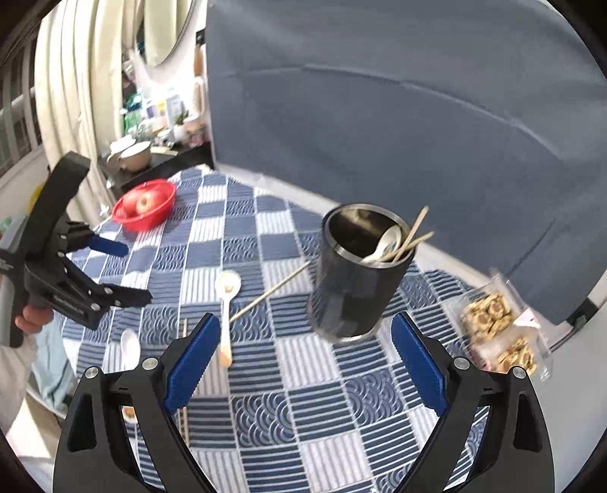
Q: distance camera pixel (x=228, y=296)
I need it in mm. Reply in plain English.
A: The depth of pixel (x=228, y=296) is 349 mm.
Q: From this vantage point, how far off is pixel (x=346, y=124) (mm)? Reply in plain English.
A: From the lens, pixel (x=346, y=124) is about 411 mm away.
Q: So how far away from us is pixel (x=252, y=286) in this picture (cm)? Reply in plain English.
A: The range from the camera to pixel (x=252, y=286) is 37.2 cm.
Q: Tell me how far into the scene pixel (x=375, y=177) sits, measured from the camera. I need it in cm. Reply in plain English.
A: The camera is separated from pixel (x=375, y=177) by 44.5 cm.
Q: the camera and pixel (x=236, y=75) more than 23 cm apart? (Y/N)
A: Y
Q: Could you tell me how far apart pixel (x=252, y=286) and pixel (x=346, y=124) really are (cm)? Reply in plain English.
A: Pixel (x=346, y=124) lies at a distance from pixel (x=252, y=286) of about 35.5 cm.
